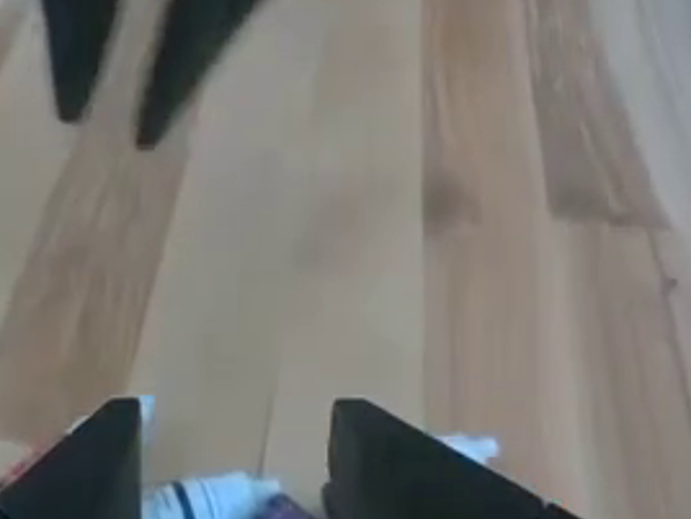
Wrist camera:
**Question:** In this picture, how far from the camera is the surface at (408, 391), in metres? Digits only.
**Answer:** 0.259

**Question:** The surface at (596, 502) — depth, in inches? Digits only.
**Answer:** 9.6

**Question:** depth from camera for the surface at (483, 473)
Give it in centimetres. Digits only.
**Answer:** 8.6

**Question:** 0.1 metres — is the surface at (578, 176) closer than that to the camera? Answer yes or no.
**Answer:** No

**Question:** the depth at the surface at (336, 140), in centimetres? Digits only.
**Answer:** 33.1

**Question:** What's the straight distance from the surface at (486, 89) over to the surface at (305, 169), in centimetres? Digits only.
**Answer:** 8.9

